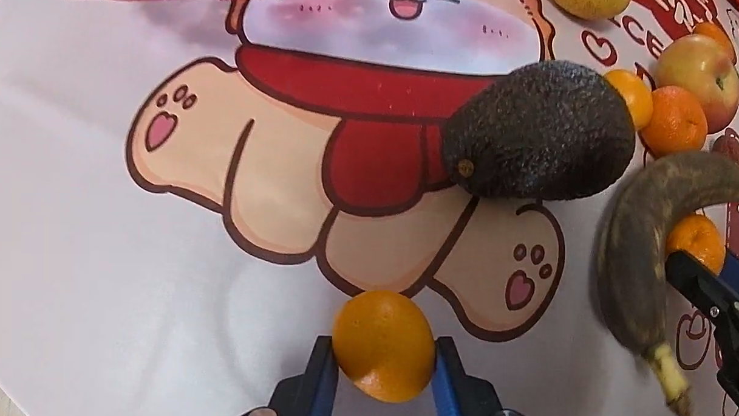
Judging by the image, how wide do you think the larger orange at pixel (382, 335) is? No need to be exact.
=> 3 cm
When you look at this picture and think about how far things are from the camera, which would you say is nearer, the larger orange at pixel (382, 335) or the smaller orange at pixel (631, 87)?
=> the larger orange
